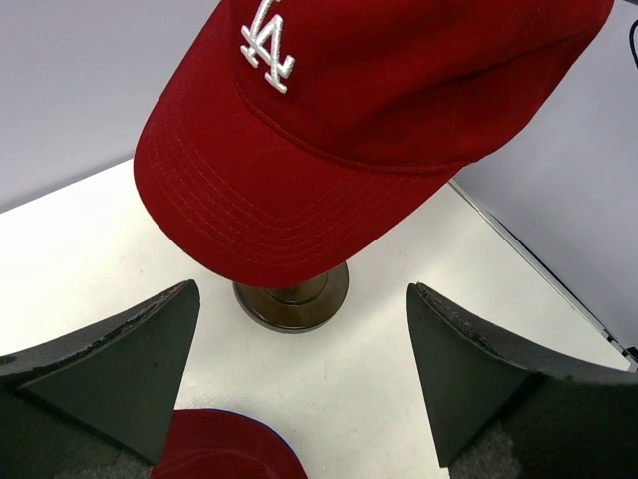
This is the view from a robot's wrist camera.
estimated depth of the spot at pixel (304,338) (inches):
19.7
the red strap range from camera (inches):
Not visible
